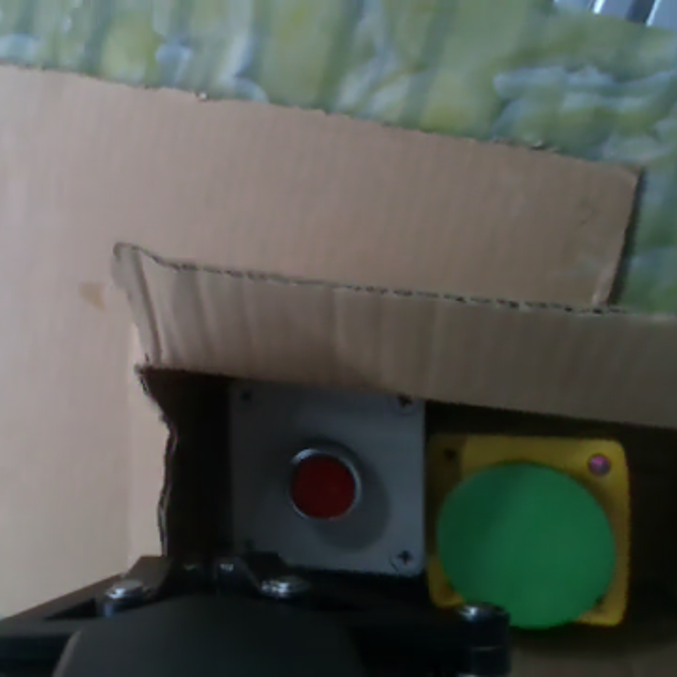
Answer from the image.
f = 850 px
Query: Which side of the green button at (x=525, y=542), right or left in the camera view, faces away from the red button at (x=324, y=478)?
Result: right
Query: If the aim is to nudge the red button at (x=324, y=478) so it ends up further from the green button at (x=525, y=542), should the gripper contact the red button at (x=324, y=478) on its right or left side from the camera's perspective?
Result: right
